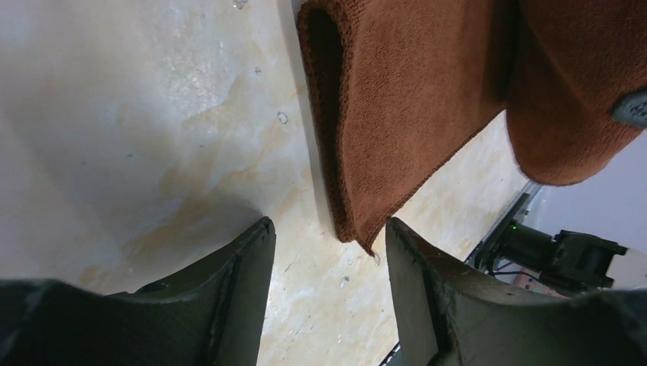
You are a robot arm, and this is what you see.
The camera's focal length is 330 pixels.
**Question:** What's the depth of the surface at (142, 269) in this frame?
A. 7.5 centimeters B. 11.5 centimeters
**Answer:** B.

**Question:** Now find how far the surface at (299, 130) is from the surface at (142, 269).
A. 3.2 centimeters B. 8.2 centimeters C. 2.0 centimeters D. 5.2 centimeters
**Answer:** B.

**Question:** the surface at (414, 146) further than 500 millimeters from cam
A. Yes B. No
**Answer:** B.

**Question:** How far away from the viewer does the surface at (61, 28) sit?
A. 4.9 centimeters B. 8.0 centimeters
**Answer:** B.

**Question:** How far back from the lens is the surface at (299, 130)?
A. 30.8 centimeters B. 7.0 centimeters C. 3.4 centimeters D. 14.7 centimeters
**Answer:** D.

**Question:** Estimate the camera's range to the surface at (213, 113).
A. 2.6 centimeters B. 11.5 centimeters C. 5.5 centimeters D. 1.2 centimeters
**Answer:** B.

